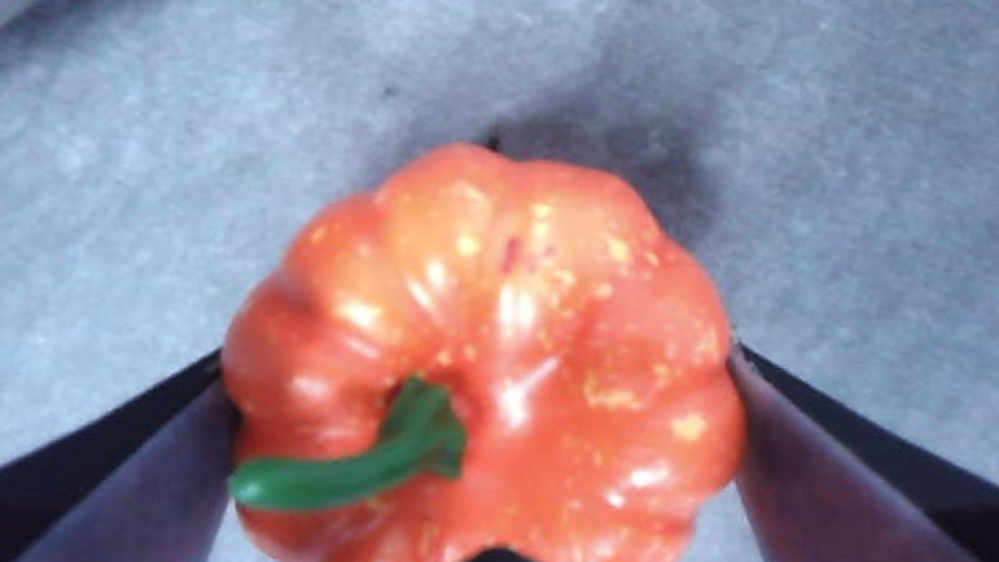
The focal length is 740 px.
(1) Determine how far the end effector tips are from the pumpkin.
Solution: 0.034 m.
